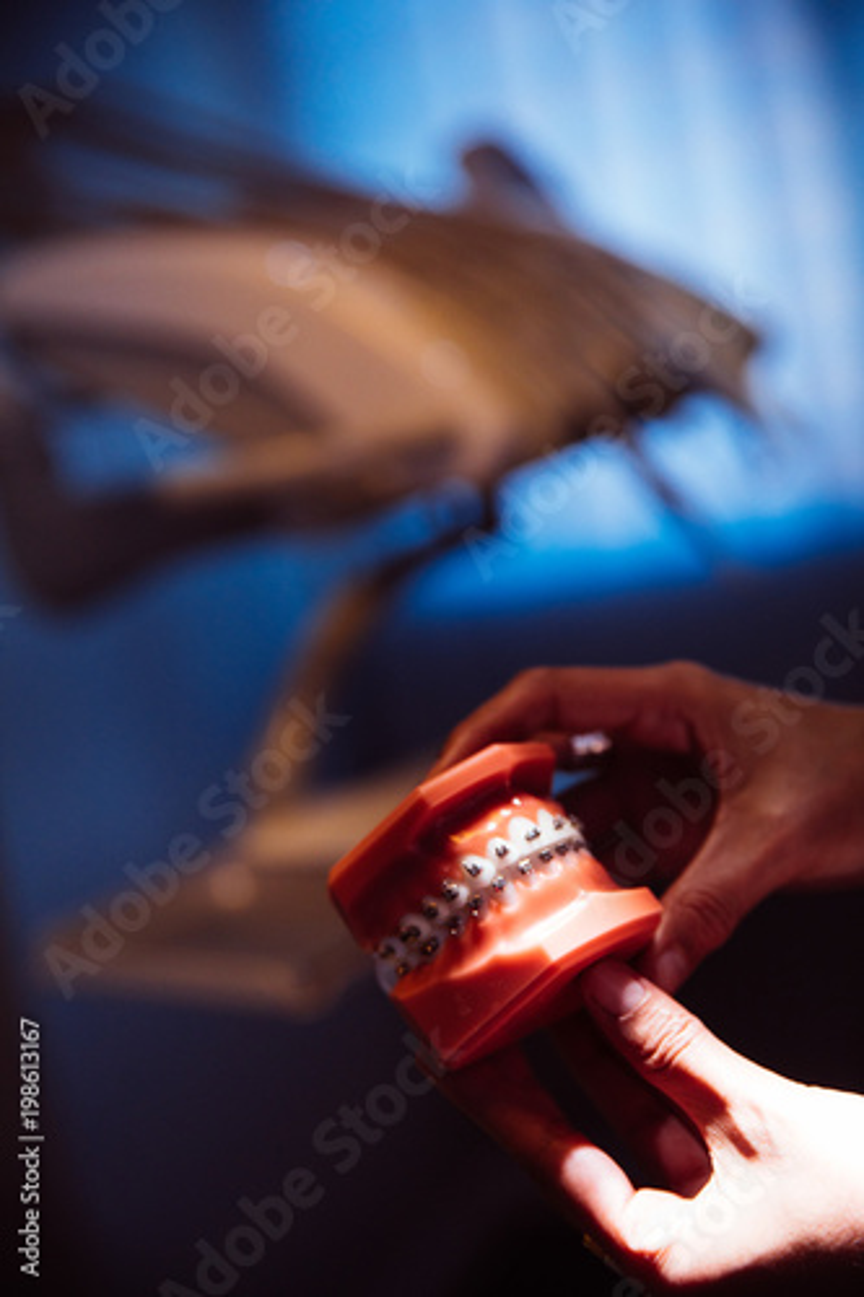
### How far apart are the point at 297,372 and the dental braces at 478,891 in real space, point to point?
Options: 17.4 cm | 31.1 cm
17.4 cm

### The dental braces at 478,891 is less than 52 cm from camera, true?
Options: No | Yes
Yes

### Tell me the distance from the viewpoint to the point at 437,143.
Options: 42.9 cm | 24.0 cm
42.9 cm

### need distance the point at 836,1044 to the point at 437,143
Options: 50.3 cm | 13.4 cm | 97.3 cm | 26.0 cm
26.0 cm

### Could you estimate how far the point at 836,1044 is from the camera?
Options: 119.1 cm | 205.0 cm | 69.2 cm | 40.2 cm
40.2 cm

### Is the point at 297,372 nearer than 30 cm to the camera or not?
Options: Yes | No
No

### depth from camera for the point at 771,657
Options: 42.3 cm | 14.8 cm | 25.0 cm | 8.7 cm
42.3 cm

